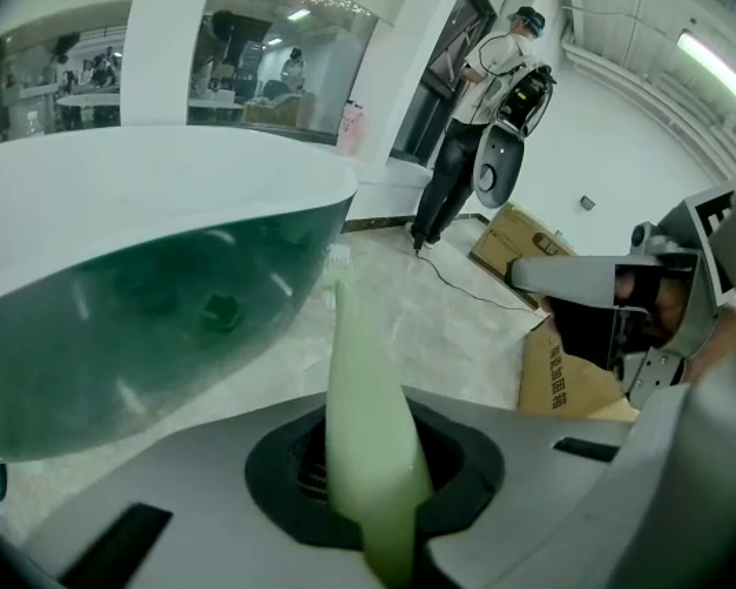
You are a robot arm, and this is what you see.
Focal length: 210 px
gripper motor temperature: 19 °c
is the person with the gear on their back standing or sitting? standing up
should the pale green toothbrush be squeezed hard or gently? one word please gently
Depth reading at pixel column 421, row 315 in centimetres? roughly 95.2 cm
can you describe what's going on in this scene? a gripper is close to a pale green toothbrush, with a big white and dark green curved object off to the left. behind it, someone in a cap stands in a white room wearing equipment on their back, near some cardboard boxes on the floor. windows on the left look into another room.
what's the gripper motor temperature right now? 19 °c
